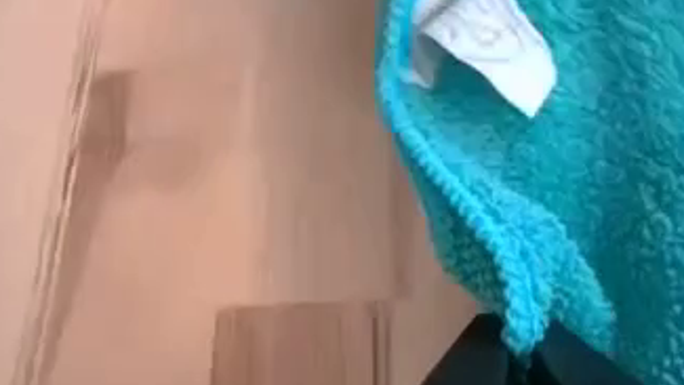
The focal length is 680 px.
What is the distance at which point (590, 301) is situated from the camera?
0.370 feet

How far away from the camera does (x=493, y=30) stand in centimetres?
13.8

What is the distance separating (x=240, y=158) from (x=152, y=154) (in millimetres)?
25

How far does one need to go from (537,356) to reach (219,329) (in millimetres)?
80

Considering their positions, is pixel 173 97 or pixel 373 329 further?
pixel 173 97

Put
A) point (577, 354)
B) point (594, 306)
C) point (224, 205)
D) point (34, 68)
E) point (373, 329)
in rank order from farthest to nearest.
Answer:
1. point (34, 68)
2. point (224, 205)
3. point (373, 329)
4. point (594, 306)
5. point (577, 354)

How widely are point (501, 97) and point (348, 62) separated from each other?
1.59 inches

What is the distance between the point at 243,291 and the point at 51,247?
0.181 ft

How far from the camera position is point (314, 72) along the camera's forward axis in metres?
0.163

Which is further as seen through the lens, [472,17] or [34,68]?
[34,68]

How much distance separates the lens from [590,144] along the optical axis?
127 mm

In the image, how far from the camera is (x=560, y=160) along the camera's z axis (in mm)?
128

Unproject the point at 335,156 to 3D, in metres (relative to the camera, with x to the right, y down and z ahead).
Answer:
(-0.001, -0.008, 0.152)

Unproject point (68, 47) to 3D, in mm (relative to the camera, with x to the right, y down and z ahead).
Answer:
(-72, -39, 199)

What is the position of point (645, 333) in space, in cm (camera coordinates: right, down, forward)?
(5.1, 2.4, 10.9)

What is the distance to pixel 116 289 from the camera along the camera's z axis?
6.40 inches

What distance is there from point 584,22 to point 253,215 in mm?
82

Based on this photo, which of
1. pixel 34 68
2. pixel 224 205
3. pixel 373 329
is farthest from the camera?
pixel 34 68

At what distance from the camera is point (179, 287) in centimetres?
15.6

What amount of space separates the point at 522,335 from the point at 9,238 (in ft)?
0.456

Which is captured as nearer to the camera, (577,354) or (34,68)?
(577,354)

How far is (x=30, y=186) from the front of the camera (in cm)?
18.5

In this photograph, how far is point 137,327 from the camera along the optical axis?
0.513 ft
